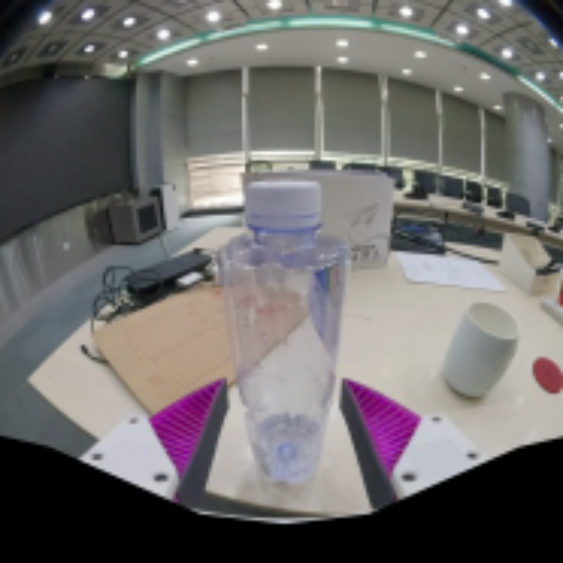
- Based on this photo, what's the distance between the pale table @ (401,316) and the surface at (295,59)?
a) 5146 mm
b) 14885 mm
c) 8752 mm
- a)
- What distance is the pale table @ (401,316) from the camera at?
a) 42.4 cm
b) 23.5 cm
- a)
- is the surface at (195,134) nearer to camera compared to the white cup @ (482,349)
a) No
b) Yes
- a)
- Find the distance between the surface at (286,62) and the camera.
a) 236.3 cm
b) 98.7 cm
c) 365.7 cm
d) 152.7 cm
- c)
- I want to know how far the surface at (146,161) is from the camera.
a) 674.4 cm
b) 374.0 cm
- b)
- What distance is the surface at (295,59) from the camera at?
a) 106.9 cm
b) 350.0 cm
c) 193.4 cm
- b)
